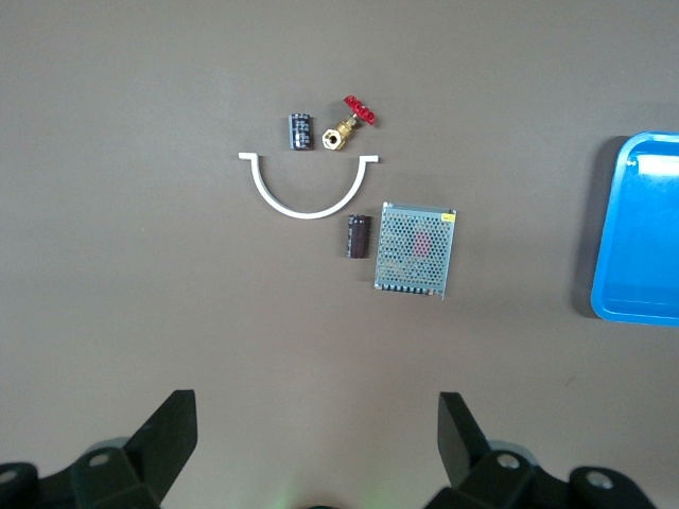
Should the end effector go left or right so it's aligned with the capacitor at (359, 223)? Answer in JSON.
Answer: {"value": "right"}
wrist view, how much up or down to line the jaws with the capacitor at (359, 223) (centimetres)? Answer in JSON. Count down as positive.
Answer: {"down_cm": -8}
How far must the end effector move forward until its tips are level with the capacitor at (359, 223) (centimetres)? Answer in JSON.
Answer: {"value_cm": 43}
